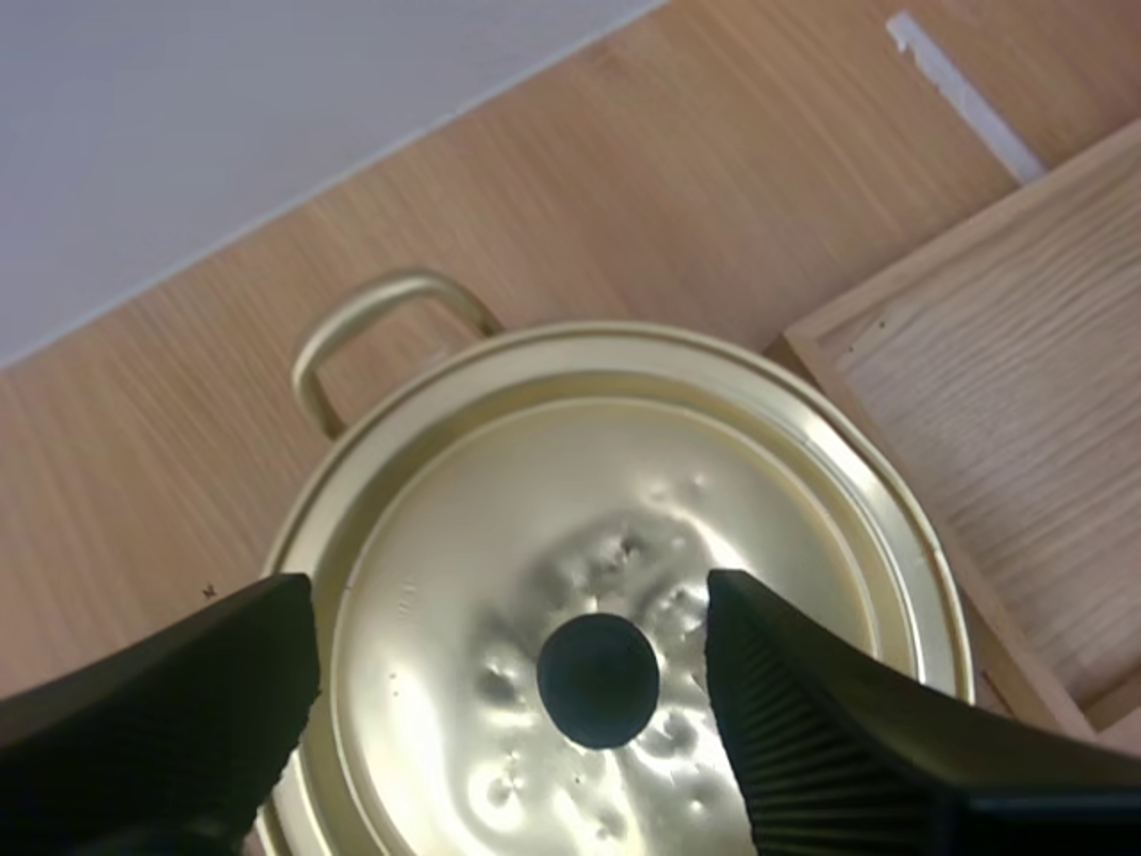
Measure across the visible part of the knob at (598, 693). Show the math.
True size ~ 2.7 cm
Opposite edges: (598, 614), (598, 749)
Size in the image = 749 - 614 = 135 px
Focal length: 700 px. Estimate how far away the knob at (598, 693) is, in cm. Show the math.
Distance = focal length * true size / size in the image = 700 * 2.7 / 135 = 14.0 cm
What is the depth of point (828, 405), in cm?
17.3
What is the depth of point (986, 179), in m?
0.27
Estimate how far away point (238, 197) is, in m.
0.26
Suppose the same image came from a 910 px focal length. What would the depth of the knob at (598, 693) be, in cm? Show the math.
Distance = focal length * true size / size in the image = 910 * 2.7 / 135 = 18.2 cm
